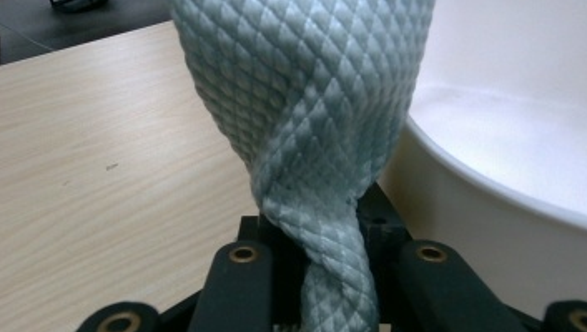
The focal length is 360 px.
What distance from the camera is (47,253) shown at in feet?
0.717

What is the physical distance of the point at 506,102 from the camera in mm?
291

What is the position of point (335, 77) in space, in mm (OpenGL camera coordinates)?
(7, 15, -62)

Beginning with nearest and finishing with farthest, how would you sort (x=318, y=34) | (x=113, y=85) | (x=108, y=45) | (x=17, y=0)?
(x=318, y=34)
(x=113, y=85)
(x=108, y=45)
(x=17, y=0)

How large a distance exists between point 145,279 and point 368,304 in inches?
6.86

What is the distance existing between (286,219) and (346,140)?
2.0cm

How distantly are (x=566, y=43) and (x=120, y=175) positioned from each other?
0.344m

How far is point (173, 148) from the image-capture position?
10.95 inches

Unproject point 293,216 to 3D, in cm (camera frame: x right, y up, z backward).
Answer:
(0.0, -1.0, -7.4)

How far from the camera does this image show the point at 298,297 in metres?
0.079

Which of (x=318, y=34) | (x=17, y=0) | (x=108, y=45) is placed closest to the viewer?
(x=318, y=34)

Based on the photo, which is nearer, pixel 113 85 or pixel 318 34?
pixel 318 34

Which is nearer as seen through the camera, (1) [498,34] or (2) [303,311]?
(2) [303,311]

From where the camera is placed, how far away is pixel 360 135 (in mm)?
73

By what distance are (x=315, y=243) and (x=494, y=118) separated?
0.848ft

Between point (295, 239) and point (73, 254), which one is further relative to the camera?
point (73, 254)

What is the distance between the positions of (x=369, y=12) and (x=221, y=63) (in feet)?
0.089

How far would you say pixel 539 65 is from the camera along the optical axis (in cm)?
28.5

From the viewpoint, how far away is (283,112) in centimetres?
6.8

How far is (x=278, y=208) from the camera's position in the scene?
0.075 metres

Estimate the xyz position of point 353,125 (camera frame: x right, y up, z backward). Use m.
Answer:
(0.011, 0.008, -0.068)

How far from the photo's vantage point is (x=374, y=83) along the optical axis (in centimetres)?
6.4

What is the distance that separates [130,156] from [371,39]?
0.253 m
